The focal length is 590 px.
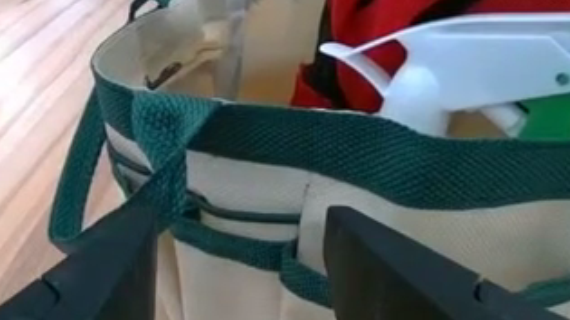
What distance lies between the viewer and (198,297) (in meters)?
0.177

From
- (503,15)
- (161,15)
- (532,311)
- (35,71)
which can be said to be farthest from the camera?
(35,71)

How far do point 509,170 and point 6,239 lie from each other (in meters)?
0.246

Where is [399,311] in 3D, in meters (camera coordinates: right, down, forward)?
(0.014, 0.020, 0.080)

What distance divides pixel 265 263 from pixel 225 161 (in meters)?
0.033

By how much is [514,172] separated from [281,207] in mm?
56

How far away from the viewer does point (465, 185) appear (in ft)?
0.483

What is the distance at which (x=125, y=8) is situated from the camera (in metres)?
0.606

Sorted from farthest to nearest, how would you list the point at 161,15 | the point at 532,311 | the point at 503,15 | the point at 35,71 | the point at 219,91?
the point at 35,71
the point at 219,91
the point at 161,15
the point at 503,15
the point at 532,311

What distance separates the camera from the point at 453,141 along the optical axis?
0.142 meters

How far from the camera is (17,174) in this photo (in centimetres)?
33.6

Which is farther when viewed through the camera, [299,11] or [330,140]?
[299,11]

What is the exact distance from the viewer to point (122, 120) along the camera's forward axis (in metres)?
0.162

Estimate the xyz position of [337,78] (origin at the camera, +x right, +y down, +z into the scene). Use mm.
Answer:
(21, -35, 256)

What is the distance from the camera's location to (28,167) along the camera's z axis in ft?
1.133

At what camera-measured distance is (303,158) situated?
14.7cm

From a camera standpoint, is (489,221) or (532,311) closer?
(532,311)

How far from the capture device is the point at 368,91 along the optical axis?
0.221m

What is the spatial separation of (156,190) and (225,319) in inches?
2.19

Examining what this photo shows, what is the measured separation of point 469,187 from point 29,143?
30.5 centimetres

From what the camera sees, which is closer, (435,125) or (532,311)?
(532,311)

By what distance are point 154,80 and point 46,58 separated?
1.007 ft

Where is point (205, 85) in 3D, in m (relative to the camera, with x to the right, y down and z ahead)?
(-0.035, -0.033, 0.254)
